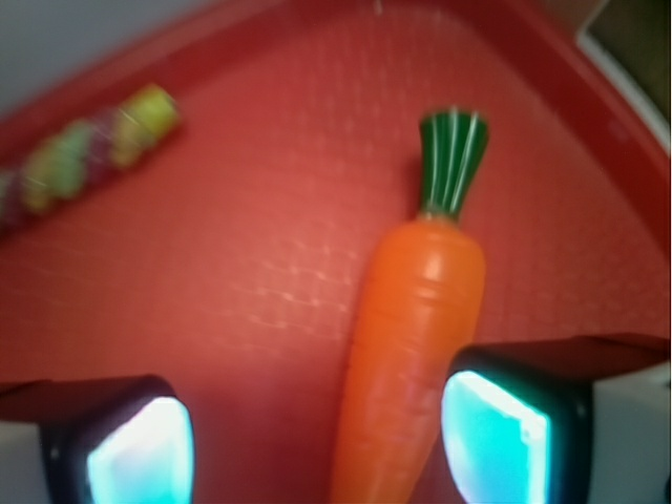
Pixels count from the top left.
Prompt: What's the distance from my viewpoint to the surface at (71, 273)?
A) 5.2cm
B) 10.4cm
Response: B

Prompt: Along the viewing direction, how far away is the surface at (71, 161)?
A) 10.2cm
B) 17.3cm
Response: A

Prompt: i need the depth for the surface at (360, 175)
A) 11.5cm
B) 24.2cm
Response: A

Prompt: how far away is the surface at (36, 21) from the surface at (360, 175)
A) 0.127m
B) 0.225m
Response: A

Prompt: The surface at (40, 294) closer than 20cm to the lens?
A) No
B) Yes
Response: B

